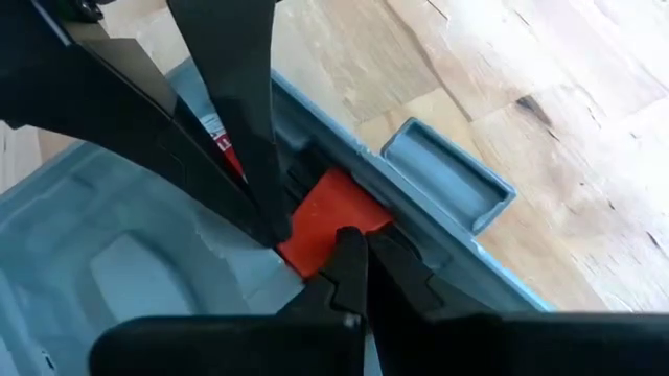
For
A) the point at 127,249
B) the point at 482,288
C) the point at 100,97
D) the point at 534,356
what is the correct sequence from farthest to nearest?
the point at 127,249, the point at 482,288, the point at 100,97, the point at 534,356

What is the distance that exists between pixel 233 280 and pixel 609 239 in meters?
0.126

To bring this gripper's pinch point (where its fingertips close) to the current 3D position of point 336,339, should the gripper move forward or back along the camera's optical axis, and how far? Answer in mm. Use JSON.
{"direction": "back", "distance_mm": 75}

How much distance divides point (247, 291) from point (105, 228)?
6.2cm

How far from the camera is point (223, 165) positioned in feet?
0.327

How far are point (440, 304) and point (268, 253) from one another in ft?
0.228

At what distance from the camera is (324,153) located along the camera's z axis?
0.121 meters

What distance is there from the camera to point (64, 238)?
4.93 inches

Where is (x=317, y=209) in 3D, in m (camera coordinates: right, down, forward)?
(-0.006, 0.007, 0.116)

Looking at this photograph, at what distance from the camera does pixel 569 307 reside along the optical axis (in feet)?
0.342

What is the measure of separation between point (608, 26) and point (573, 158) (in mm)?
62

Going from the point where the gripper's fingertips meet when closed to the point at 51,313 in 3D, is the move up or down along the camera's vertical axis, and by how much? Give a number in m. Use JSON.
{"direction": "down", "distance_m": 0.025}

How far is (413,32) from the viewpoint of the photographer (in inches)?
5.54

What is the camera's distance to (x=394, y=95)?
0.132m

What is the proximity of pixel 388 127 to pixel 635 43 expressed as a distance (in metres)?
0.103

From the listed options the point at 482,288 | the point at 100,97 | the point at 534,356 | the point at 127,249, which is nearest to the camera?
the point at 534,356

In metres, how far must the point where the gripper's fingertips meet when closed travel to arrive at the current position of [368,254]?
0.022

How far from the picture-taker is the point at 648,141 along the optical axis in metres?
0.119

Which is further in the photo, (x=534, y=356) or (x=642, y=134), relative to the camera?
(x=642, y=134)

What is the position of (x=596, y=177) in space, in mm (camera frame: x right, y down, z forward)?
(90, -4, 116)

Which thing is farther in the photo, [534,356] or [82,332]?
[82,332]

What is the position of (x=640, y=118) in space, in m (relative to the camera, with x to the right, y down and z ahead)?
(0.110, -0.026, 0.121)

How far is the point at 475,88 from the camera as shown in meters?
0.131

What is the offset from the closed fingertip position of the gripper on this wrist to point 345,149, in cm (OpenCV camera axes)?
(-0.7, -3.2, 0.4)

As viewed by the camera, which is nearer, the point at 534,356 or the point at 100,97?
the point at 534,356

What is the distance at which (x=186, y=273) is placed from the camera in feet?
0.394
